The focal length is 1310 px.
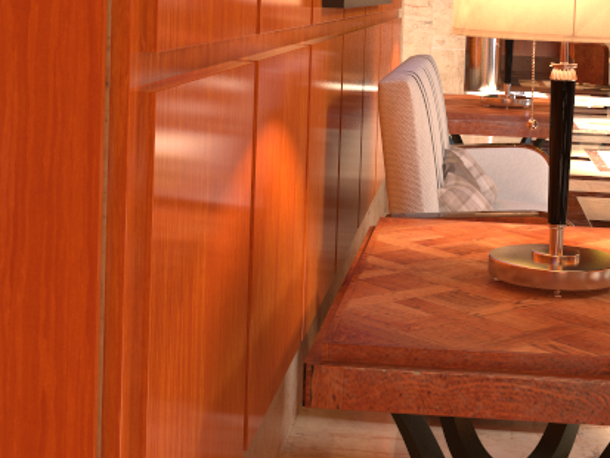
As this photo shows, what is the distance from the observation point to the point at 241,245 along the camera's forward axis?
238 centimetres

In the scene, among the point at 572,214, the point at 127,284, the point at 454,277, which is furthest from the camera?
the point at 572,214

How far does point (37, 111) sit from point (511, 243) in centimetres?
165

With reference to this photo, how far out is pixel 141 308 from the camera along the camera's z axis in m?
1.73

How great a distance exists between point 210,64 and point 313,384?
54 centimetres

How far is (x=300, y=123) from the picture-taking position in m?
3.10

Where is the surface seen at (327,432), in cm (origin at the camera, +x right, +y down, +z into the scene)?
(6, 54, 358)

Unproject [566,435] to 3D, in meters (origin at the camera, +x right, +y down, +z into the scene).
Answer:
(0.59, 0.46, 3.01)

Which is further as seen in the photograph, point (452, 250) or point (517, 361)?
point (452, 250)

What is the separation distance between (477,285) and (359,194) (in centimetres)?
233

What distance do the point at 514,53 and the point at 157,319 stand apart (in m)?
19.2

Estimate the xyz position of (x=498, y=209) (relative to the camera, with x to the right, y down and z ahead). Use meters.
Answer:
(0.70, -0.07, 4.76)

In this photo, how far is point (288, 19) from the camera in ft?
9.21

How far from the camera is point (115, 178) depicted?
165 centimetres

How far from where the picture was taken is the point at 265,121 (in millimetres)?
2566

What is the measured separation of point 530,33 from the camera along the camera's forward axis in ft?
7.72

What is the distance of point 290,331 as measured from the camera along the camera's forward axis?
312cm

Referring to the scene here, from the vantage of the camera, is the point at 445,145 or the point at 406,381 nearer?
the point at 406,381

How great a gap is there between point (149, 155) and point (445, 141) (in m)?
3.05

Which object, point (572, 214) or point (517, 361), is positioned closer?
point (517, 361)

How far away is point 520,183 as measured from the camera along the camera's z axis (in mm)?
5157

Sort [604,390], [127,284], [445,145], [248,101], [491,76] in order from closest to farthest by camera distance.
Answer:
[127,284] → [604,390] → [248,101] → [445,145] → [491,76]

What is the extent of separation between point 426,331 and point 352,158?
230 cm
